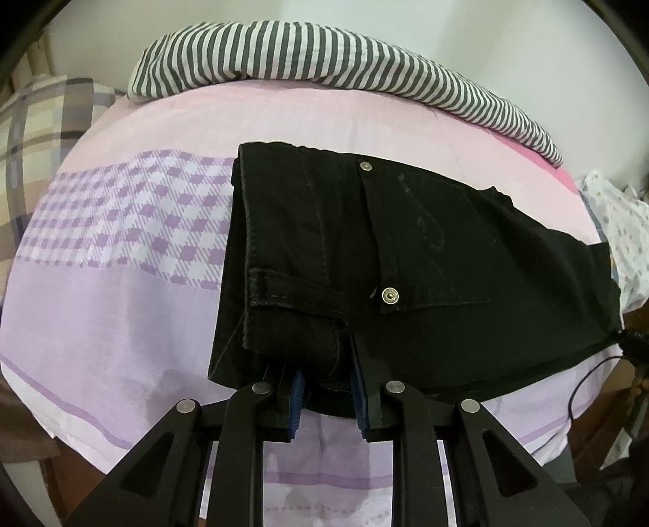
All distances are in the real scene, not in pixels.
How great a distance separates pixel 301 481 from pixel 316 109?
0.363 metres

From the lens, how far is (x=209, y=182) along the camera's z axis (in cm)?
18.9

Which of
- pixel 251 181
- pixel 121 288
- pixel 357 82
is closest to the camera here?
pixel 251 181

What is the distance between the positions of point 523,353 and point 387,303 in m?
0.142

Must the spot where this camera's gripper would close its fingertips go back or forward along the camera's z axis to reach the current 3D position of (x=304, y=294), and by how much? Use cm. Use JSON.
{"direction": "back", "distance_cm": 3.9}

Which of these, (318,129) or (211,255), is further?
(318,129)

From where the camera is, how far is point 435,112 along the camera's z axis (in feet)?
1.106

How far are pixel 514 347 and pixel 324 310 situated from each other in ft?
0.569

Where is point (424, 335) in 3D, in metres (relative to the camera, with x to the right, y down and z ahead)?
(0.062, 0.037, 0.146)

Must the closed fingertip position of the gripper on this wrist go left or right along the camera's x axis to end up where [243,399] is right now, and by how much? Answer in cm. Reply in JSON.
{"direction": "left", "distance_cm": 2.5}

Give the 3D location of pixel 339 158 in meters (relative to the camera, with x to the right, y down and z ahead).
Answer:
(0.010, -0.088, 0.172)

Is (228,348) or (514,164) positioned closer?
(228,348)

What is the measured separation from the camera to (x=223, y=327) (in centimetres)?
13.5

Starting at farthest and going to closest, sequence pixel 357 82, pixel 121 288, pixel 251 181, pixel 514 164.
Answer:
pixel 514 164 > pixel 357 82 > pixel 121 288 > pixel 251 181

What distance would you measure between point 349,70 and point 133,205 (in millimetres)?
324

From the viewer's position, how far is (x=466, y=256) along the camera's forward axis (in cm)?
17.1

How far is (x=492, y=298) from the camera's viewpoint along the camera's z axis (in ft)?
0.543

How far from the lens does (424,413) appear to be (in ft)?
0.202

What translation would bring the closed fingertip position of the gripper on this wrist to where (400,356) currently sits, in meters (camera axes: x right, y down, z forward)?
(0.045, 0.013, 0.009)

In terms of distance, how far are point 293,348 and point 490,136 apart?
0.534 meters

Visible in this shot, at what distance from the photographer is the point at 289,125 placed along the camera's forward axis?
0.239m

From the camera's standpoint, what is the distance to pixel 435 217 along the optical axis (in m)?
0.174

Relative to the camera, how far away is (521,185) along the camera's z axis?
1.006ft

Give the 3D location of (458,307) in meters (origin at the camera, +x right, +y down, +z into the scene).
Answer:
(0.092, 0.022, 0.155)

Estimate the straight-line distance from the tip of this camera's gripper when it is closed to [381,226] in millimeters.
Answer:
81

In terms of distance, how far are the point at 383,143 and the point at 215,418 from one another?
0.293m
